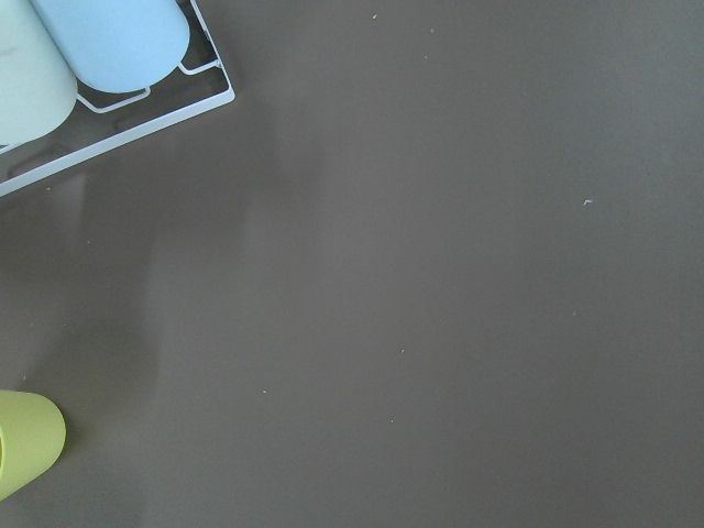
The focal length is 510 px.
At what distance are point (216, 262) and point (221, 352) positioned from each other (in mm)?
65

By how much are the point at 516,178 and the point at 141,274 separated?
0.931ft

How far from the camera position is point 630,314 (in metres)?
0.368

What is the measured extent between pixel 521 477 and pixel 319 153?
271mm

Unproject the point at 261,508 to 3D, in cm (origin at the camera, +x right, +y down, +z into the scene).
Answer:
(-6.1, 16.2, 34.2)

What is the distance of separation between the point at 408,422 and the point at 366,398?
0.108 feet

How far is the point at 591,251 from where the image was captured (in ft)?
1.230

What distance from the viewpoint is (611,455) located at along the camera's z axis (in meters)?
0.351

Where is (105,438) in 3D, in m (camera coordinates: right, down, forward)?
(-0.169, 0.117, 0.348)

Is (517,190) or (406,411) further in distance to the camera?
(517,190)

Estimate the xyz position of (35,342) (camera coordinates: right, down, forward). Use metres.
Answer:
(-0.222, 0.053, 0.358)

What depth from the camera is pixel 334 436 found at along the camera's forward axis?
0.351 meters

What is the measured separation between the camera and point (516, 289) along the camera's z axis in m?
0.369

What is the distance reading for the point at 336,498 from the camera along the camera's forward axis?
344 millimetres

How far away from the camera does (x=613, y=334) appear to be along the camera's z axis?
1.198ft

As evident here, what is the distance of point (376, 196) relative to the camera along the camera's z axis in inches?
14.94

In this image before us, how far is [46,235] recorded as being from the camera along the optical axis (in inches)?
14.60

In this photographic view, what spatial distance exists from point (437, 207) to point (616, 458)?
214mm

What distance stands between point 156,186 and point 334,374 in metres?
0.190

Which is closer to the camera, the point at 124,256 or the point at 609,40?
the point at 124,256
